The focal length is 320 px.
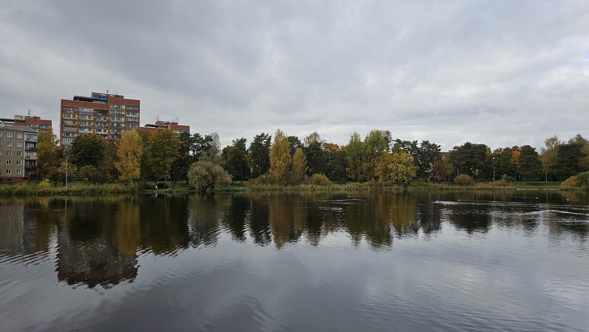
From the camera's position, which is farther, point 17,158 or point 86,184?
point 17,158

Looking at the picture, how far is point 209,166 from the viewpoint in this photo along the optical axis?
56.7 meters

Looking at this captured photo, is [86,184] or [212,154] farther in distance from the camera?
[212,154]

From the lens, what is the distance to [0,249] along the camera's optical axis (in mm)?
13680

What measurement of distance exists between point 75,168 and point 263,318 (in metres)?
64.9

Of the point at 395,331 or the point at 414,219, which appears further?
the point at 414,219

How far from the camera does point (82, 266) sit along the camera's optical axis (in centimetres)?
1135

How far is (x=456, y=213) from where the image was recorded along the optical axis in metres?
26.9

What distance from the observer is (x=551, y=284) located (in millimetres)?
9883

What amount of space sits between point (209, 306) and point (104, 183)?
54.9m

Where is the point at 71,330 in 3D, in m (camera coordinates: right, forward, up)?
(-4.92, 6.95, -3.63)

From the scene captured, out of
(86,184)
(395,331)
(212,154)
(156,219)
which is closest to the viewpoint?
(395,331)

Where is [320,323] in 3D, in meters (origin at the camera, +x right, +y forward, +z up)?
(0.61, 7.39, -3.69)

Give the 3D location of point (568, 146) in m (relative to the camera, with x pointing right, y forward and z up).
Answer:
(69.43, 79.88, 5.03)

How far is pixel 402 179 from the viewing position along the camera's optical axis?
7669cm

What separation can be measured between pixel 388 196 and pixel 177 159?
42.9 meters

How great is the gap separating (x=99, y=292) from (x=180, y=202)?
98.1ft

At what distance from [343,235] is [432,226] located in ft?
22.2

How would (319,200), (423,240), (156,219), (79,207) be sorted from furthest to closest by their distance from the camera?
(319,200)
(79,207)
(156,219)
(423,240)

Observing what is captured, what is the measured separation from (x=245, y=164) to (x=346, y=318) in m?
69.4

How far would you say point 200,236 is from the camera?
1681 centimetres

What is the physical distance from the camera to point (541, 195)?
167 ft

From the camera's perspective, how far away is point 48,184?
168ft
